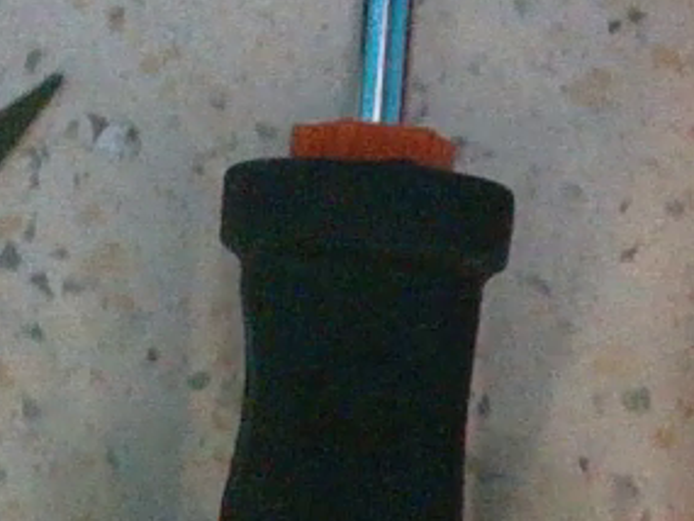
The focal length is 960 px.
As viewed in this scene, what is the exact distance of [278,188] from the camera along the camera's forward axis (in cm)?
7.6

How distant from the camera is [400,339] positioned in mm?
75

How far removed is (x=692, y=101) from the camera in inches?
3.81

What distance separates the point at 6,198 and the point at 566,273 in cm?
5.6

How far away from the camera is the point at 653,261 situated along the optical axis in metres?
0.097

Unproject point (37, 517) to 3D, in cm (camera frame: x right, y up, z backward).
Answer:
(-3.1, -2.6, -9.5)

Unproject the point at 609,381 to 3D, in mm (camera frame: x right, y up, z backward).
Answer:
(26, -12, -97)

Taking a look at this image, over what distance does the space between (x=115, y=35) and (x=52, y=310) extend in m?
0.028

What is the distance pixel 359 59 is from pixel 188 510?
0.048m

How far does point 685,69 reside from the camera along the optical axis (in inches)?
3.80

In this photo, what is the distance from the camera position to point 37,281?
9.4 cm

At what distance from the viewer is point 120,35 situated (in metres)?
0.094

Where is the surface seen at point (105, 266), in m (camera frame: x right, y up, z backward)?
(-0.024, -0.001, -0.094)

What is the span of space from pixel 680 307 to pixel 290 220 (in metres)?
0.044

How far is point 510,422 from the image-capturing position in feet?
0.317

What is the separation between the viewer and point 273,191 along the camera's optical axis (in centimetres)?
7.6

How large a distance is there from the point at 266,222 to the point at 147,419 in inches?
1.17
